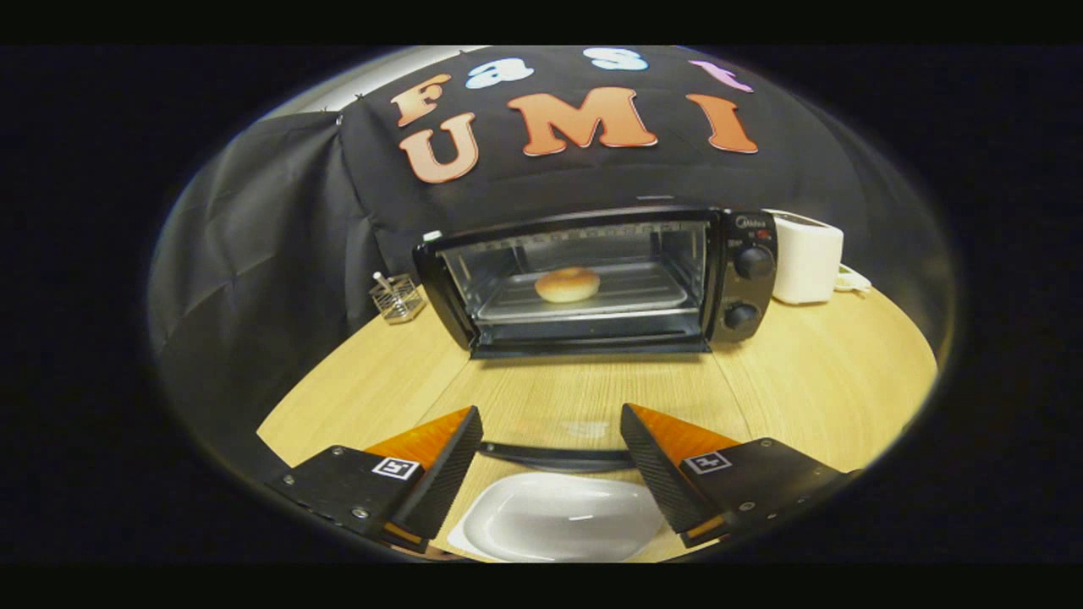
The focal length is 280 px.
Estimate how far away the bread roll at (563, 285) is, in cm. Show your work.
Real size ≈ 7.7 cm
Opposite edges: (535, 285), (599, 285)
Size in the image = 599 - 535 = 64 px
Depth = focal length · real size / size in the image = 280 · 7.7 / 64 = 33.7 cm
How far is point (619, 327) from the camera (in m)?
0.29
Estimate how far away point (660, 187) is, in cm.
63.3
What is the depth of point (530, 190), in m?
0.72
